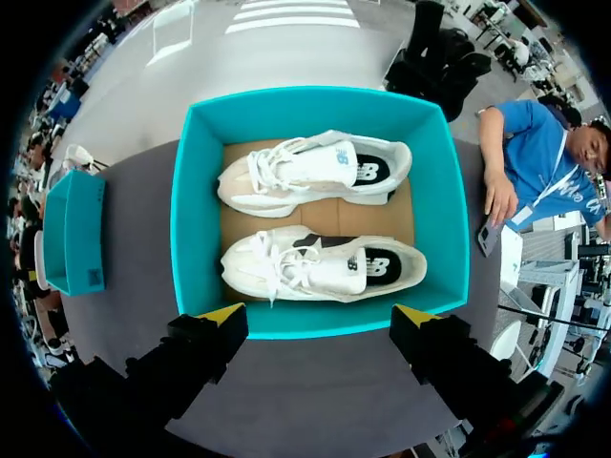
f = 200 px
[request] Which is nearer to the camera, would you say: the shoebox @ (196, 238) or point (247, 370)? Reply in plain English.
[reply] Of the shoebox @ (196, 238) and point (247, 370), the camera is closer to the shoebox @ (196, 238).
[request] How far is it from the shoebox @ (196, 238) over to point (439, 125)? Give it in centimeters. Reply in plain English.
[reply] Between the shoebox @ (196, 238) and point (439, 125), the distance is 38.9 centimetres.
[request] Farther one, point (435, 130) or point (192, 108)? Reply in plain English.
[reply] Seen from the camera, of point (435, 130) and point (192, 108) the further one is point (435, 130).
[request] Would you say point (439, 125) lies more than 10 centimetres from where the camera is? Return a boolean.
[reply] true
[request] Find the distance between point (233, 75) and the camera. Give it in centimeters. Reply in plain English.
[reply] The range from the camera to point (233, 75) is 67.9 centimetres.
[request] Determine whether point (427, 168) is located at a distance greater than 72 centimetres from the camera. Return a boolean.
[reply] false
